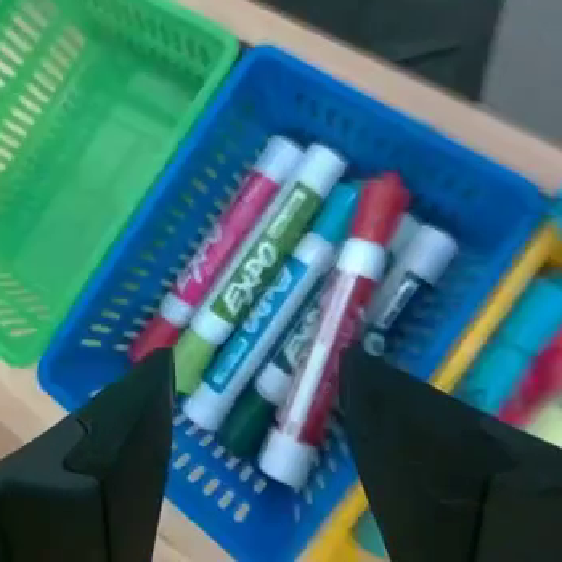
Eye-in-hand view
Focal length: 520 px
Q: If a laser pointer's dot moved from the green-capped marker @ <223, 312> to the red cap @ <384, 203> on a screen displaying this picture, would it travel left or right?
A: Right.
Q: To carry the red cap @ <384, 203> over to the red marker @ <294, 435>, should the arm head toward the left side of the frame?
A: Yes.
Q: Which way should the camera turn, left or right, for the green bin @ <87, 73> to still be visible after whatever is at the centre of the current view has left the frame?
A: Left.
